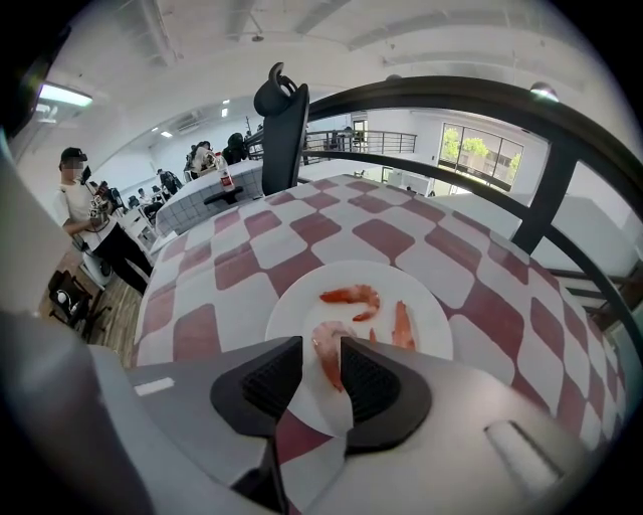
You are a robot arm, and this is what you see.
Q1. In this image, is pixel (313, 201) over 20 cm away from the camera?
[a] Yes [b] No
A1. a

Q2. In this image, is the white plate at (296, 303) over 6 cm away from the camera?
[a] Yes [b] No
A2. a

Q3. In this image, is the red-and-white checkered table at (252, 263) over 12 cm away from the camera?
[a] Yes [b] No
A3. a

Q4. In this image, is pixel (372, 197) over 40 cm away from the camera?
[a] No [b] Yes
A4. a

Q5. In this image, is pixel (443, 355) over 5 cm away from the camera?
[a] Yes [b] No
A5. a

Q6. In this image, is pixel (381, 310) over 30 cm away from the camera?
[a] No [b] Yes
A6. a

Q7. Compare pixel (431, 171) with pixel (399, 298): which one is closer to the camera?
[a] pixel (431, 171) [b] pixel (399, 298)
A7. b

Q8. The red-and-white checkered table at (252, 263) from the white plate at (296, 303), distance?
[a] 17.0 cm [b] 3.6 cm [c] 6.0 cm [d] 10.1 cm
A8. d

